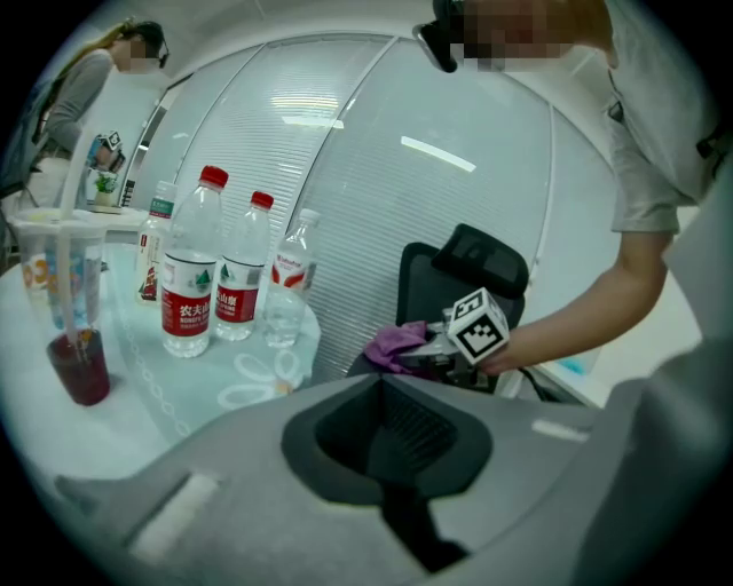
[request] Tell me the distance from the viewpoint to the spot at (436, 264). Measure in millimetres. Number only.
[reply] 547
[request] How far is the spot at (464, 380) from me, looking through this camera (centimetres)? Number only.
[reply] 25.8
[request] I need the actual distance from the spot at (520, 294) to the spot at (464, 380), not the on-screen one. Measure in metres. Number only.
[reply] 0.492
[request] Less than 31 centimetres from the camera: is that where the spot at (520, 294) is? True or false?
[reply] False.
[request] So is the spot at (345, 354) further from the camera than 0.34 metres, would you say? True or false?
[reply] True.
